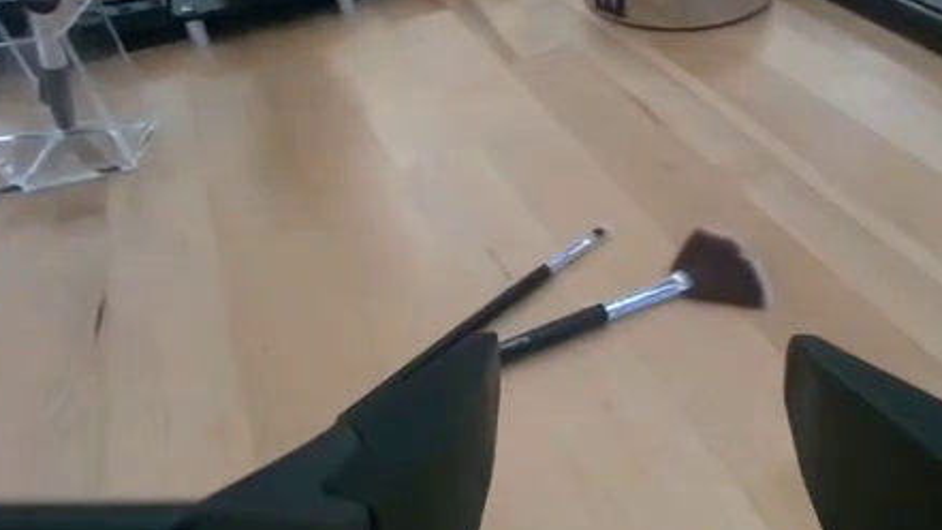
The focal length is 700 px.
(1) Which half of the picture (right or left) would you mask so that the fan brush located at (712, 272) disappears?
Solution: Right.
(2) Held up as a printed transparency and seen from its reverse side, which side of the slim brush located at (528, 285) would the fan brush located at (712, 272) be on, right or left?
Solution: Left.
